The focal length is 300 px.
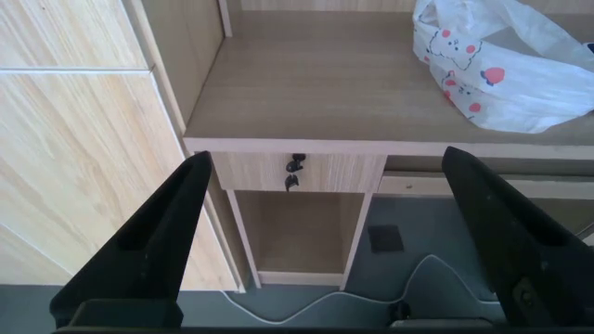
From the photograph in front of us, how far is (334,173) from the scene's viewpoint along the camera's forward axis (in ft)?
1.754

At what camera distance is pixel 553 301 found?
2.79 inches

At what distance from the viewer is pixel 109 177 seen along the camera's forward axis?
0.540m

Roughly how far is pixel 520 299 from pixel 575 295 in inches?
0.67

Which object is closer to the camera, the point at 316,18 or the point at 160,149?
the point at 160,149

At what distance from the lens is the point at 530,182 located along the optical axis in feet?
1.798

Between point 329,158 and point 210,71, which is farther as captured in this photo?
point 210,71

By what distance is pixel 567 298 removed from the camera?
67 millimetres

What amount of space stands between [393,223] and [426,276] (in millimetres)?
215

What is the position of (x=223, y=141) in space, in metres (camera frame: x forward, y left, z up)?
(0.465, 0.110, 0.050)

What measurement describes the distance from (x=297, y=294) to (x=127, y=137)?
2.535ft

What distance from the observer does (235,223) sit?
0.768m

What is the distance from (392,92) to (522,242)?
499mm

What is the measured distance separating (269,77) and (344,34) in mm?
229

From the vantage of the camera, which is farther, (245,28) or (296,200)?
(296,200)

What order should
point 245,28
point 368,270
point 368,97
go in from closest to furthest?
point 368,97
point 245,28
point 368,270

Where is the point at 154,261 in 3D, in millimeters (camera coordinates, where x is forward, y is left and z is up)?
(81, 37, -23)

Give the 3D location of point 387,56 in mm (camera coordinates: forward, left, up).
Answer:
(615, -188, 241)

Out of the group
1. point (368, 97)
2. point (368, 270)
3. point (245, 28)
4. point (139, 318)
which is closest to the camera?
point (139, 318)

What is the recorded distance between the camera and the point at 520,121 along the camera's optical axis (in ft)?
1.494

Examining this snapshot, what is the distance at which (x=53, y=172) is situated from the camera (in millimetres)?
533

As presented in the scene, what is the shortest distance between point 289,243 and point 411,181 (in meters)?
0.546

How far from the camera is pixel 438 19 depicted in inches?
21.22
